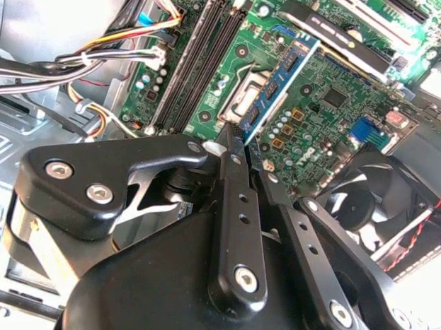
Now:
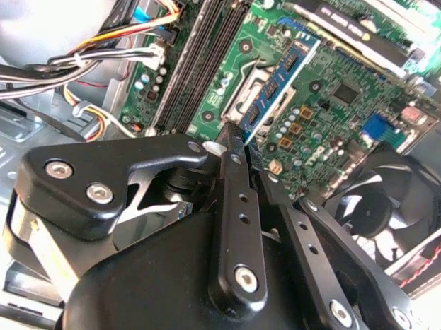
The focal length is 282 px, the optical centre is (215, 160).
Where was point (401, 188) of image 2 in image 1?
[383, 185]
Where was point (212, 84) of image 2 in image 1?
[209, 86]
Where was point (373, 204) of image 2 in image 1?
[358, 200]
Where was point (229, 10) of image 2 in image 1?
[227, 17]
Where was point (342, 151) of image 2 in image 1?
[331, 152]
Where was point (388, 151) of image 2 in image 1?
[372, 152]
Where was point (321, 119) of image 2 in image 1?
[311, 121]
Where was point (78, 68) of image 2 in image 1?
[85, 66]
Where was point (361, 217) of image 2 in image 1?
[347, 212]
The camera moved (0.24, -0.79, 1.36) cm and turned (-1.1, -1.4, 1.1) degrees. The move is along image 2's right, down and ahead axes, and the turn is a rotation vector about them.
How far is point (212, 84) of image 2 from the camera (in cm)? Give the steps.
Same point in image 1: (209, 86)
Lens distortion: small
Corrected for the turn = (209, 86) rotated by (1.1, 1.4, -1.1) degrees = (214, 80)
Shift in y = 80 - 84 = -4 px, too small to triangulate
Depth ~ 26.8 cm
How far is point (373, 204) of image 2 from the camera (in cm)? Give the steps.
Same point in image 1: (358, 200)
Lens distortion: small
Corrected for the turn = (358, 200) rotated by (1.1, 1.4, -1.1) degrees = (367, 192)
Shift in y = 192 - 204 = -12 px
Pixels from centre = 192 - 160 = 32 px
Depth = (focal length * move down - pixels from centre * move ahead) / shift = (282 * (-0.79) - 32 * 1.36) / (-12) = (-222.78 - 43.52) / (-12) = -266.3 / (-12) = 22.2 cm
